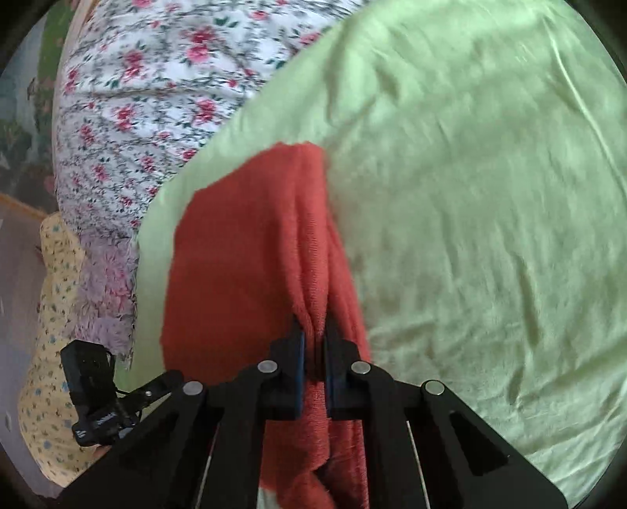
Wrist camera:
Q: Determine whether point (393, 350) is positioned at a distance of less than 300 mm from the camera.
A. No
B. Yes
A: B.
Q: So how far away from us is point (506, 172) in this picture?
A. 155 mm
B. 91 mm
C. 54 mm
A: B.
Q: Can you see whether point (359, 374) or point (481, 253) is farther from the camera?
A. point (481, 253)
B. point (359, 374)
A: A.
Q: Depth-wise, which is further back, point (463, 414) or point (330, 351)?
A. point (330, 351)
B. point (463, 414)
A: A.
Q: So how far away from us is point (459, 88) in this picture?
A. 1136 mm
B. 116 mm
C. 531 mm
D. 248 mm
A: B.
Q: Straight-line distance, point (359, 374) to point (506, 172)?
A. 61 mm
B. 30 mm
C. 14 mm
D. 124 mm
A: D.
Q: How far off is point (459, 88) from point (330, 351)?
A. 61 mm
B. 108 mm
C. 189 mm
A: C.
